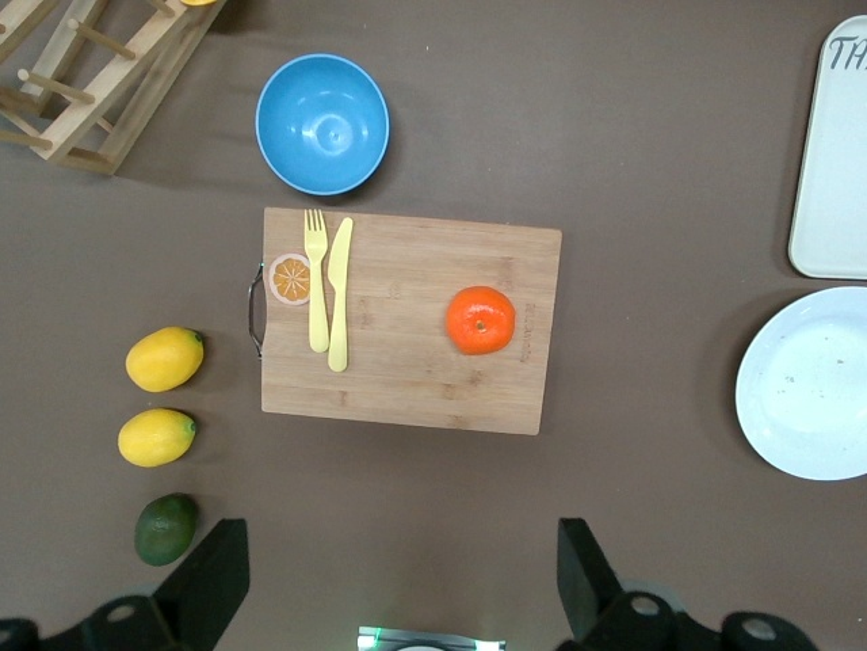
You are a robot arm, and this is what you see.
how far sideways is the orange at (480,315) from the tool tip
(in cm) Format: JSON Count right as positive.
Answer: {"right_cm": 5.2}
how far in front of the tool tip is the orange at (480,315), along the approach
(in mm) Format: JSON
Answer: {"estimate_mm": 372}
